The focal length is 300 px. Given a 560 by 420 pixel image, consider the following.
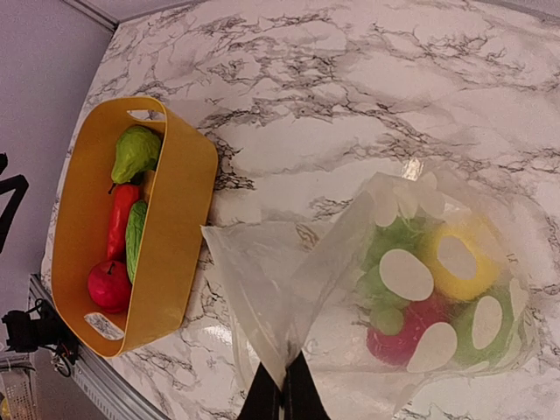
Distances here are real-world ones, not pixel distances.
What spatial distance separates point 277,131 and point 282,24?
0.577 feet

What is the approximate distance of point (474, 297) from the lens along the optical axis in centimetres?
22.7

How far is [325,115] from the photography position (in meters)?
0.34

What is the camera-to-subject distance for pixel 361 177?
1.019 feet

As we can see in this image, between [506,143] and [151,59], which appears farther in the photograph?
[151,59]

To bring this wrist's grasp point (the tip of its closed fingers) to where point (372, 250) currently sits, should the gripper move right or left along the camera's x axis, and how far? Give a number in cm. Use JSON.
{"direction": "right", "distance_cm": 9.0}

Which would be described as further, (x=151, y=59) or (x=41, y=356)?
(x=41, y=356)

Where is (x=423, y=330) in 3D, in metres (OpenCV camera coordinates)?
(0.137, 0.111, 0.234)

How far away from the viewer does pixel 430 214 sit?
26.1 cm

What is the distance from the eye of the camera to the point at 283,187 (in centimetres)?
34.8

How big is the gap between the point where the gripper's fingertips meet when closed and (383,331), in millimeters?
188

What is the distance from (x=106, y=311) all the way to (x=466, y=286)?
1.492ft

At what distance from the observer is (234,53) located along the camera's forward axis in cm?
41.4

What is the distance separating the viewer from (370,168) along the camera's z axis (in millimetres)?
307

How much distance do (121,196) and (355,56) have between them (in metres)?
0.38

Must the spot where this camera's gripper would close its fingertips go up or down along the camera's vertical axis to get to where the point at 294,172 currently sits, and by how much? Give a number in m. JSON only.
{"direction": "up", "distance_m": 0.092}

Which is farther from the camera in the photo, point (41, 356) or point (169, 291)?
point (41, 356)

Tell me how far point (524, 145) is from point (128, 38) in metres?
0.76

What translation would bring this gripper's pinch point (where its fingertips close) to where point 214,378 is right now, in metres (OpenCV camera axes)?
(-0.078, 0.175, 0.259)

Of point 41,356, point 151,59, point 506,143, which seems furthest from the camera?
point 41,356

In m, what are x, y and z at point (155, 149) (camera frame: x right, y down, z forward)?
(-0.169, -0.084, 0.407)

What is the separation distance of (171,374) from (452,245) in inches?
15.93

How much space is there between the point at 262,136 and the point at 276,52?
0.417ft

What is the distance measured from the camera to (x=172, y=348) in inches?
15.27

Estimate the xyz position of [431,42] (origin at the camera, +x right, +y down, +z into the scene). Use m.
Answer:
(0.190, -0.198, 0.290)

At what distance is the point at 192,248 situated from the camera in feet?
1.17

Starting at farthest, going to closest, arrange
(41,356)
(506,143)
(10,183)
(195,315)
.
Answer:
(41,356)
(195,315)
(506,143)
(10,183)
